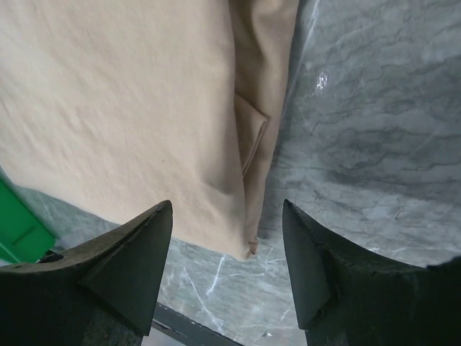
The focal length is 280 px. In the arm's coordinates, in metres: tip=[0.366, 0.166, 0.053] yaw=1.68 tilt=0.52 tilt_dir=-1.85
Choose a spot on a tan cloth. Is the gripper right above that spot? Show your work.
Tan cloth: at (140, 104)
Going straight down, the gripper lands at: (232, 198)
Error right in the picture ≈ -0.057 m
Error up in the picture ≈ 0.041 m
Picture right, in the arm's axes = (cos(yaw), sin(yaw)) = (cos(1.68), sin(1.68)) = (-0.109, 0.994)
Picture up, in the arm's axes = (-sin(yaw), cos(yaw)) = (-0.994, -0.109)
Move = error right * picture right + error up * picture up = -0.057 * (-0.109, 0.994) + 0.041 * (-0.994, -0.109) = (-0.035, -0.061) m
New position = tip + move = (0.366, 0.166) + (-0.035, -0.061) = (0.331, 0.105) m
Length of the move = sqrt((-0.035)^2 + (-0.061)^2) = 0.070 m
Lined up (within 0.02 m)? 0.070 >= 0.02, so no
